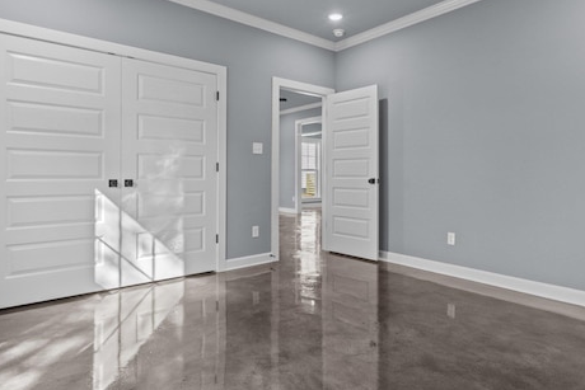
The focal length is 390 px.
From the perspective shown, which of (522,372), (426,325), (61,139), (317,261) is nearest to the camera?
(522,372)

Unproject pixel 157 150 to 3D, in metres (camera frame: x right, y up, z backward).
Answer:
(-1.30, 0.44, -3.84)

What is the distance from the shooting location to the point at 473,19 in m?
3.78

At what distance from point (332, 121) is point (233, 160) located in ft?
5.05

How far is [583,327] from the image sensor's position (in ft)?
8.77

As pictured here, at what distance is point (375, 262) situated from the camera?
15.3 feet

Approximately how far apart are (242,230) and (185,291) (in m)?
1.04

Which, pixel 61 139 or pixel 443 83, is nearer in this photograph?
pixel 61 139

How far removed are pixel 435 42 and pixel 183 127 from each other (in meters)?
2.84

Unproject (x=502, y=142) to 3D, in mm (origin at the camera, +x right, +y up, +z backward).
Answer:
(2000, 496, -3602)

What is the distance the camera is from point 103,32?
350 cm

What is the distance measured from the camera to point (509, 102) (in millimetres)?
3534

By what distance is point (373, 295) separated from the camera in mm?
3447

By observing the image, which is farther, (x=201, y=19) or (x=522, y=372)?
(x=201, y=19)

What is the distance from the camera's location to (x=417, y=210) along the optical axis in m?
4.38

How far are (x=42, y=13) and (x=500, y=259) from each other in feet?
14.8

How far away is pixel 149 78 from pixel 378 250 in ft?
10.3

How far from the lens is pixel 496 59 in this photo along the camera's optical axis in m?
3.62

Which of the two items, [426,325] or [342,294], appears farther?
[342,294]

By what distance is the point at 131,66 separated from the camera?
3643 millimetres

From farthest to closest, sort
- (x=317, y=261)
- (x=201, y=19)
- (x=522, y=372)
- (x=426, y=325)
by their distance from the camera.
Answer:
(x=317, y=261) > (x=201, y=19) > (x=426, y=325) > (x=522, y=372)

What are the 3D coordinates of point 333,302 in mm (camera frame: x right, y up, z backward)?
(346, -886, -3258)

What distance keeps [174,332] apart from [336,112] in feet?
11.1
